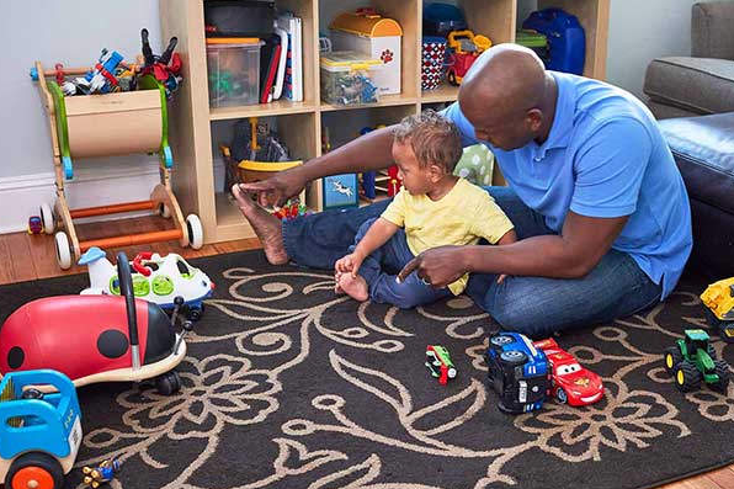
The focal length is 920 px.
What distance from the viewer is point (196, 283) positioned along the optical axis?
2.43 meters

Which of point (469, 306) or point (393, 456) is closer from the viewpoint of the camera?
point (393, 456)

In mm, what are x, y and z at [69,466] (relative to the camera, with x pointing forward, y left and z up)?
(1720, 550, -411)

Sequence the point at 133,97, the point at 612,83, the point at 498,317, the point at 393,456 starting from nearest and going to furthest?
the point at 393,456 → the point at 498,317 → the point at 133,97 → the point at 612,83

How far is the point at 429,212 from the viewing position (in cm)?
242

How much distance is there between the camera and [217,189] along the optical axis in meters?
3.46

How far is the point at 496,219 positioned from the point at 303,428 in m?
0.80

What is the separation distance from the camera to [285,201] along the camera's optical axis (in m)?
2.64

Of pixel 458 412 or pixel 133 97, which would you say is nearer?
pixel 458 412

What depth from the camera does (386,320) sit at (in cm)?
241

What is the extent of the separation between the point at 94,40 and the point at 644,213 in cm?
193

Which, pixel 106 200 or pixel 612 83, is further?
pixel 612 83

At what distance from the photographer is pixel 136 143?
293 centimetres

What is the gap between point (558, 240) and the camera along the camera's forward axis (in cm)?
218

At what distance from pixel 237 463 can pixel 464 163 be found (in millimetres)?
1623

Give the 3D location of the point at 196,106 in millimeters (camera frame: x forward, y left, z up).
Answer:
(2929, 535, 433)

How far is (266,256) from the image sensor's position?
2849mm

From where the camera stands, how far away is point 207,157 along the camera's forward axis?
298 centimetres

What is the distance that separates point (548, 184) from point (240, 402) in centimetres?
93

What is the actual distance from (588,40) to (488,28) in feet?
1.29

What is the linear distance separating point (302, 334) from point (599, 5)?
186 cm

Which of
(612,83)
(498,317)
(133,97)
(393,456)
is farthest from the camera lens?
(612,83)

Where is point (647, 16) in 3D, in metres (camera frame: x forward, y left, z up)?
(4.07, -1.24, 1.01)
